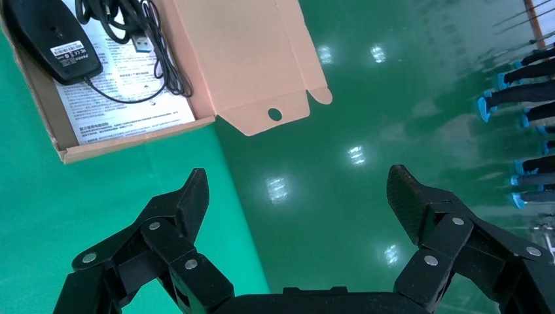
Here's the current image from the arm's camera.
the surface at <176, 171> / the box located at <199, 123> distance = 3.1 inches
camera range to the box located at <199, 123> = 14.3 inches
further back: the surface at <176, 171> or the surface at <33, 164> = the surface at <176, 171>
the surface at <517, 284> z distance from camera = 3.3 inches
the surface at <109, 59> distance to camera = 13.8 inches
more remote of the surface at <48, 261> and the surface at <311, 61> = the surface at <311, 61>
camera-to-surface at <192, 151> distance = 16.0 inches
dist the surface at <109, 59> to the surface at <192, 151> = 6.0 inches
